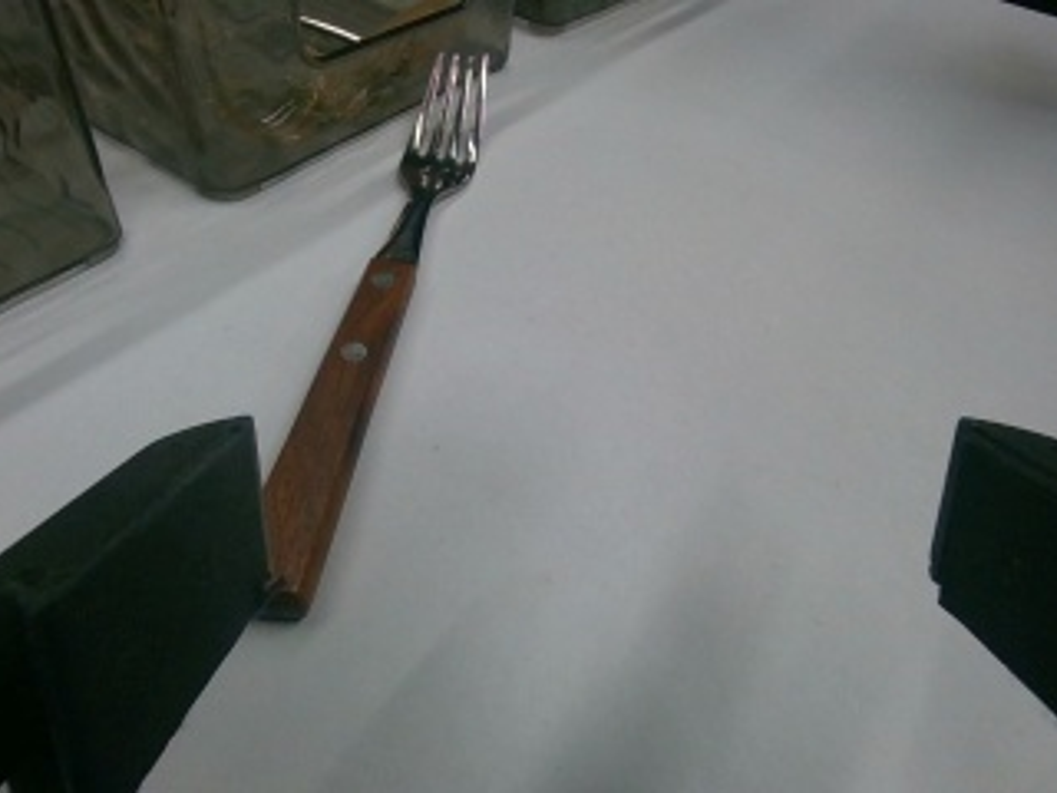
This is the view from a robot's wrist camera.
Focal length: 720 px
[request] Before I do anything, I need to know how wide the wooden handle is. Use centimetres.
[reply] ~1.4 cm
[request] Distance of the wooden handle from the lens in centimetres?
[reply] ~14.4 cm
